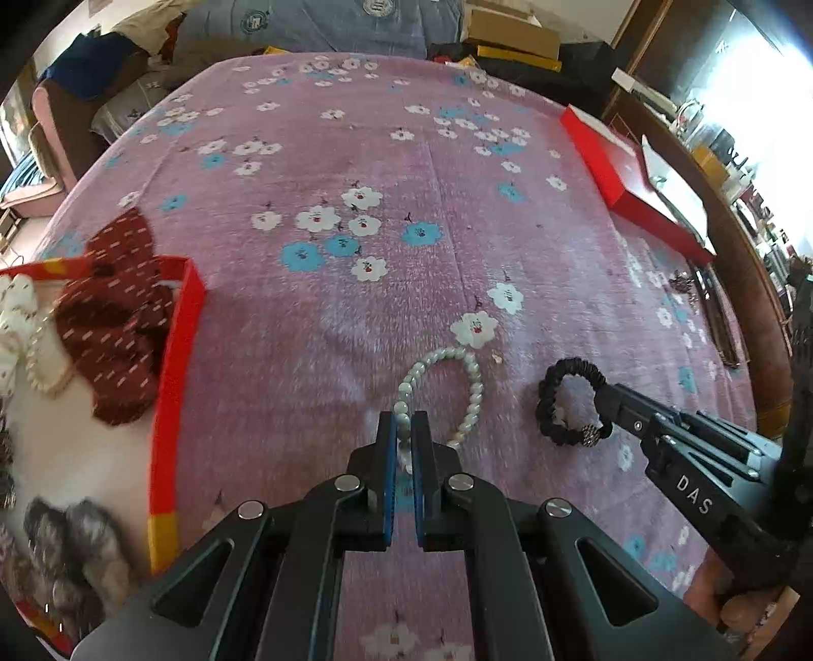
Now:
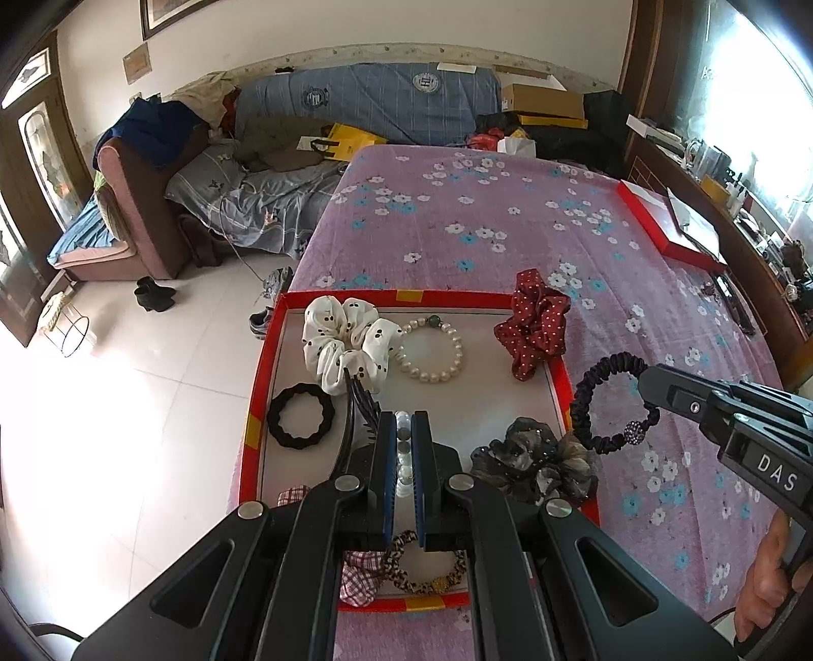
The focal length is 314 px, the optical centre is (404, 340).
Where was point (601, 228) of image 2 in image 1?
[498, 148]
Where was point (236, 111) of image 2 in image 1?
[177, 37]
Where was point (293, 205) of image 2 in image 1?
hidden
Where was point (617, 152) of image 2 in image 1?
[594, 105]
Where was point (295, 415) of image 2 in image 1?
out of view
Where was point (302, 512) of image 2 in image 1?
on the gripper
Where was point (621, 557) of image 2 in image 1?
on the gripper
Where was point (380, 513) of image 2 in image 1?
on the gripper
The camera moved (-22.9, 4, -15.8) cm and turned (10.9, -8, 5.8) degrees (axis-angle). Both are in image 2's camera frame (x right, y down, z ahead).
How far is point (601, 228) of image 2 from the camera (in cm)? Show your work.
Same point in image 1: (498, 148)
Lens distortion: too large to triangulate
Estimated depth ≈ 44.8 cm
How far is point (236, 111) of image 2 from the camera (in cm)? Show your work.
Same point in image 1: (177, 37)
Lens distortion: too large to triangulate
Estimated depth ≈ 123.5 cm
